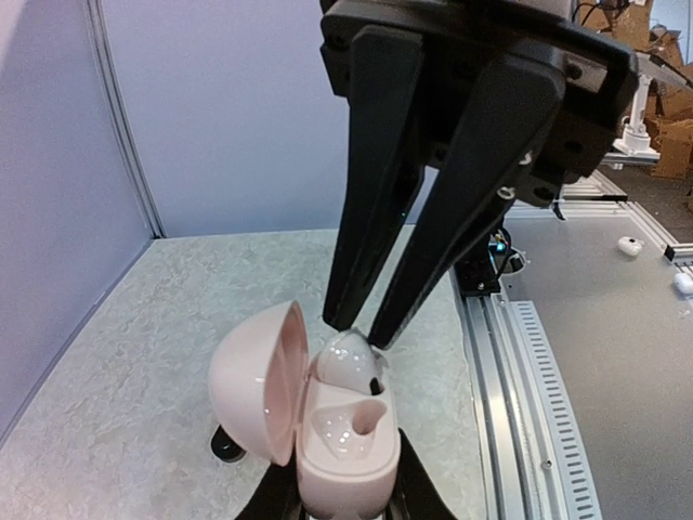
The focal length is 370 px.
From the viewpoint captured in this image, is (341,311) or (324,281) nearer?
(341,311)

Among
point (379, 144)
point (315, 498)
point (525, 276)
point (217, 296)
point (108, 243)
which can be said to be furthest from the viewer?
point (108, 243)

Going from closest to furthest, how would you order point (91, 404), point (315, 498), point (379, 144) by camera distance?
point (315, 498), point (379, 144), point (91, 404)

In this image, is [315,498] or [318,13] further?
[318,13]

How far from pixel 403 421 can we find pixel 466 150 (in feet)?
1.307

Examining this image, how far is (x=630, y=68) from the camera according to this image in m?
0.072

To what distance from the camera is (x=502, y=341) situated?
48.5 cm

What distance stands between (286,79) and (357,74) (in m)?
0.695

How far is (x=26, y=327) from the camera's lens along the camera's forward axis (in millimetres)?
493

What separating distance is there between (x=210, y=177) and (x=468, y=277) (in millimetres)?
624

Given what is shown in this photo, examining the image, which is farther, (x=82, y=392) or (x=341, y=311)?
(x=82, y=392)

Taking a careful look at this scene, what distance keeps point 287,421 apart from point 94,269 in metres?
0.832

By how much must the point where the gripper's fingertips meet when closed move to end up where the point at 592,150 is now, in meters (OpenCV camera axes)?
(0.080, -0.087, 0.005)

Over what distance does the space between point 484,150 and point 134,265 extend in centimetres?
87.7

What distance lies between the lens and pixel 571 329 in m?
0.479

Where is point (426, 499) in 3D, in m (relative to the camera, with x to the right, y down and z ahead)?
(0.016, 0.047, 0.060)

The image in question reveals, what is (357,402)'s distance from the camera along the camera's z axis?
7.7 cm

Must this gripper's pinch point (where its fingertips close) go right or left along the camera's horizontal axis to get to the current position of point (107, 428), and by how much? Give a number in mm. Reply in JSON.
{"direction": "left", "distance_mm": 338}

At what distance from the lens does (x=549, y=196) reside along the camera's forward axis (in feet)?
0.398

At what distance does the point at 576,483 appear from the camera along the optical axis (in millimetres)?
293

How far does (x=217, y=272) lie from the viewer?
2.348 feet

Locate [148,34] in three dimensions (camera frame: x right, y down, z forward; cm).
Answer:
(-43.9, -49.8, 64.9)

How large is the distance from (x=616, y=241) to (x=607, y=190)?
288 millimetres

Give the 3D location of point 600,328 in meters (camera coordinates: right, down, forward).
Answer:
(0.396, 0.113, 0.467)

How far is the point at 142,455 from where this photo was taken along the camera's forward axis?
0.382 m

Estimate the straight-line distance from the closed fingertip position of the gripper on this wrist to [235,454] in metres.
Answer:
0.361

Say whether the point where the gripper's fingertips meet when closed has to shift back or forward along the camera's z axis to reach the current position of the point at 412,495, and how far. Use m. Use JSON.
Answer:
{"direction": "back", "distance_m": 0.031}
